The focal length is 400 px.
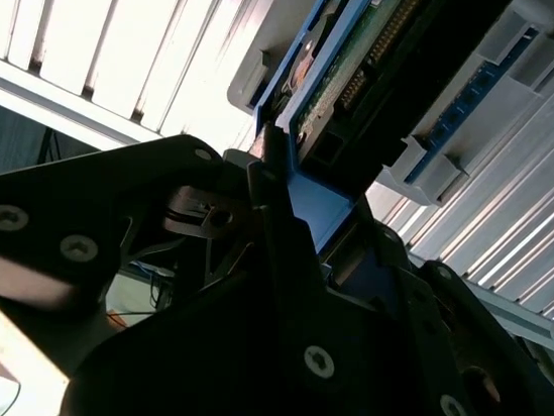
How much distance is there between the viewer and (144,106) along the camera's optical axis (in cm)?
30.9

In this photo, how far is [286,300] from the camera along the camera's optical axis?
7.3 centimetres

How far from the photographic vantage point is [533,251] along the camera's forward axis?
0.40m

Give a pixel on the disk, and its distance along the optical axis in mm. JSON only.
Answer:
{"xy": [379, 48], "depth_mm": 108}

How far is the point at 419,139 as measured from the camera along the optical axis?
31.5 centimetres

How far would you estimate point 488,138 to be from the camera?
32.5 cm

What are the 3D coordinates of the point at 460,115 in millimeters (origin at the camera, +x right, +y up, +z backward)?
(135, 68, -291)

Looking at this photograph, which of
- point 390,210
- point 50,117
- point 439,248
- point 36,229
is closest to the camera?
point 36,229

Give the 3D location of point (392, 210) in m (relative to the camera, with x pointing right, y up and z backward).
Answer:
(0.106, -0.002, -0.368)

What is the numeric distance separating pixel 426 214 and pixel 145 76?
0.886ft

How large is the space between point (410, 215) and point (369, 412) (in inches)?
12.77

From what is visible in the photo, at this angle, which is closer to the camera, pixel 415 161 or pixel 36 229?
pixel 36 229

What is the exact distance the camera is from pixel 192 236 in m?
0.11

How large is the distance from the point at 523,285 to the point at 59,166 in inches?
18.50

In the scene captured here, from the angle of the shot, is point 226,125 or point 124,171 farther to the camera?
point 226,125

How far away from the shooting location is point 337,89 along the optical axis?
12.1 centimetres

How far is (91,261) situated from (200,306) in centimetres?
2.0

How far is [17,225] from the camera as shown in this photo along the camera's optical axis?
6.8cm
